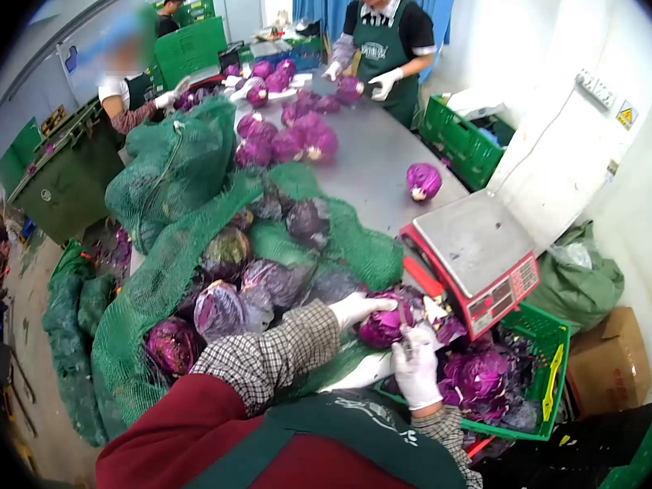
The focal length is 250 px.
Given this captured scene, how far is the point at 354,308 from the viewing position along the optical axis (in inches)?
15.98

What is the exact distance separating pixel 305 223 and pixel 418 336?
1.108 ft

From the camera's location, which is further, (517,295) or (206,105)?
(206,105)

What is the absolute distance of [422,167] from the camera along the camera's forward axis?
0.639 metres

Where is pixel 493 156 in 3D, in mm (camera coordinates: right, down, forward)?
(855, -460, 1021)

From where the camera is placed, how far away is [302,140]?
0.766m

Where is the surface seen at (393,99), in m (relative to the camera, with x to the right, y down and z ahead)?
(0.323, -0.720, 1.059)

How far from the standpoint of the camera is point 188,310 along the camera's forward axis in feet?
1.487

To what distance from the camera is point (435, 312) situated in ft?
1.649

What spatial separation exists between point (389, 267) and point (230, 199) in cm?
38.2

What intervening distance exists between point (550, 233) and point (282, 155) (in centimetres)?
123.3

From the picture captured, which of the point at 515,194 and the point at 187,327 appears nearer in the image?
the point at 187,327

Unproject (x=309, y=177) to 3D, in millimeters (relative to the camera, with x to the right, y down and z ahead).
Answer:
(-48, -191, 694)

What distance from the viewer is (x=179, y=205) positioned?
1.783 feet

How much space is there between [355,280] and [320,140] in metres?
0.455

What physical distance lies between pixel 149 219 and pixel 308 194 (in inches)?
17.87

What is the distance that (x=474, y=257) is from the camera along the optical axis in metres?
0.476

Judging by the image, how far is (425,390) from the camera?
32.6 centimetres

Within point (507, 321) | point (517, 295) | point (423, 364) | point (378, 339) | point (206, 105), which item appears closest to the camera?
point (423, 364)

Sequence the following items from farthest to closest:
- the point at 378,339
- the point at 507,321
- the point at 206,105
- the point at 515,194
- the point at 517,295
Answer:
the point at 515,194, the point at 206,105, the point at 507,321, the point at 517,295, the point at 378,339

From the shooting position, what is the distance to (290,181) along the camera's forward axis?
63.2 centimetres

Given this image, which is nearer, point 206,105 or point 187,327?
point 187,327

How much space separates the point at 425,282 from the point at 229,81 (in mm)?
1545
